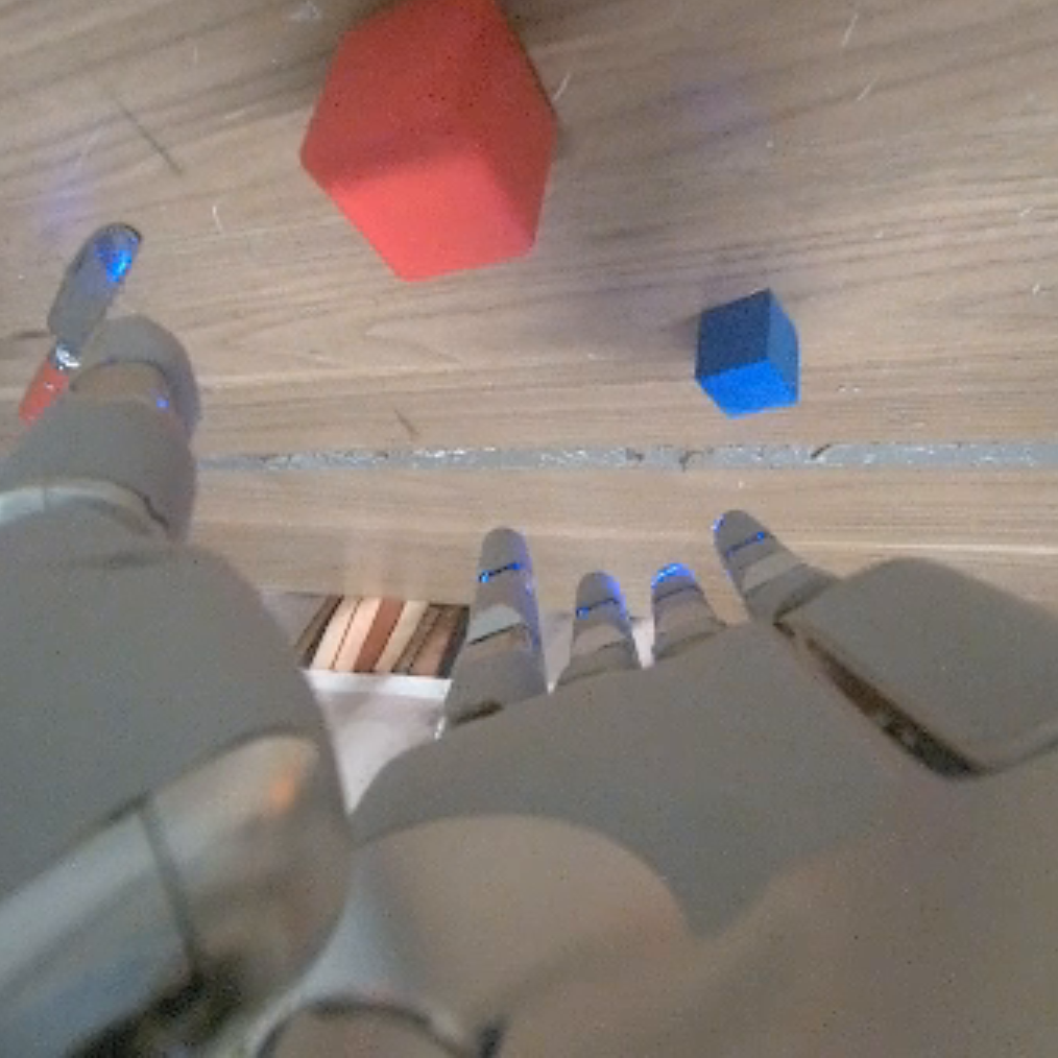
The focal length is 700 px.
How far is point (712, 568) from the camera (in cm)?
43.9
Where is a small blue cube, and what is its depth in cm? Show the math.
Position in the image: (749, 352)
Endpoints: (696, 364), (800, 343)
Span in pixels = sqrt((800 - 696)^2 + (364 - 343)^2) = 106 px
Real span: about 3.5 cm
Depth = focal length * real span / span in pixels = 700 * 3.5 / 106 = 23.1 cm
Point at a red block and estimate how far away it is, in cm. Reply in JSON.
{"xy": [430, 123], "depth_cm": 13.7}
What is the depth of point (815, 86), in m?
0.161
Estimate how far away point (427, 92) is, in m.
0.138
